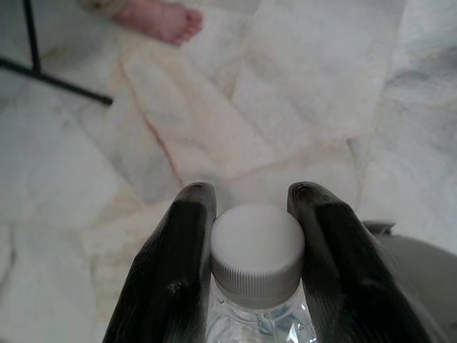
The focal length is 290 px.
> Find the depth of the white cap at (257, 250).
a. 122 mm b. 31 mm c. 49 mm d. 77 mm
d
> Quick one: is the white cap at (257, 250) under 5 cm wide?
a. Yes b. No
a
